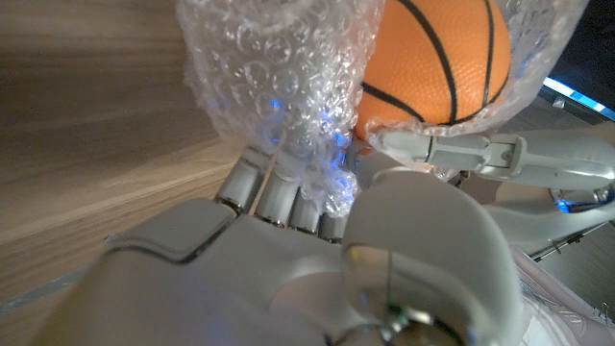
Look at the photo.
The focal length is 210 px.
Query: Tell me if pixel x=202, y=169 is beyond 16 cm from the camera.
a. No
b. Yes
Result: b
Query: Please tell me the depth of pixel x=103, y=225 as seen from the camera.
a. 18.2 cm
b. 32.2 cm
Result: a
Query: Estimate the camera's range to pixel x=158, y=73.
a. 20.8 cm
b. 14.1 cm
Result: b
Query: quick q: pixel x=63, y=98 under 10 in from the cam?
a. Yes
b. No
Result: a
